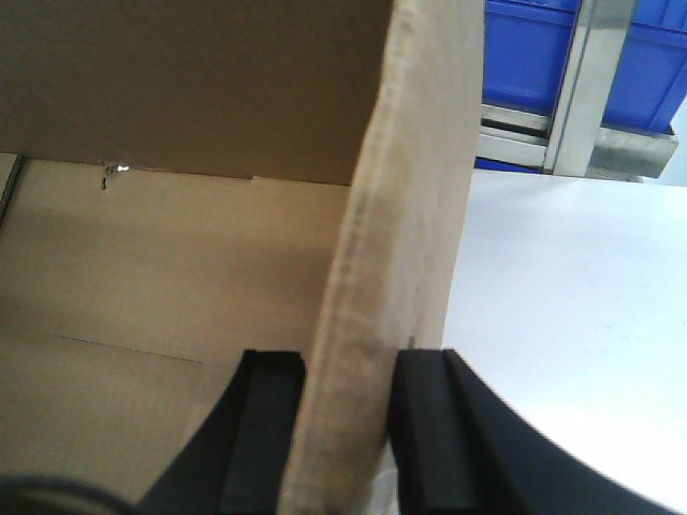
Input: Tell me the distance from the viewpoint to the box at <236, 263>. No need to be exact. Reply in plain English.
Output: Approximately 37cm.
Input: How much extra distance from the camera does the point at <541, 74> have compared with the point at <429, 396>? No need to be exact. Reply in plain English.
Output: About 60cm.
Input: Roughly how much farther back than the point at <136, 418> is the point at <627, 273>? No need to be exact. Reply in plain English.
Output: The point at <627, 273> sits 25cm further back.
